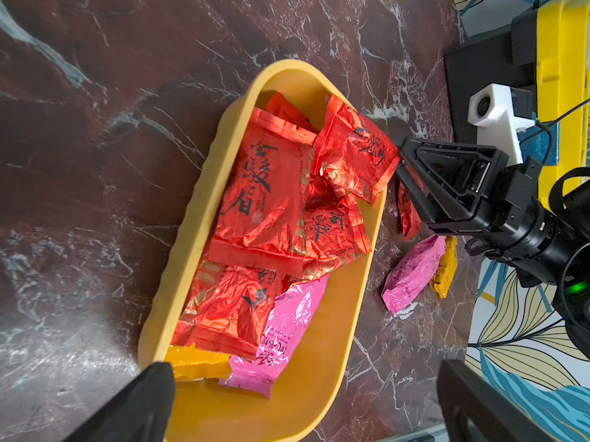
what correction lines the end effector up with the mustard-yellow plastic storage box at (x=226, y=424)? horizontal and vertical
I need it in cm. Positive means left and down. Answer: +5.2, +11.6
How far from the camera would you say the mustard-yellow plastic storage box at (x=226, y=424) is in cm? Answer: 18.9
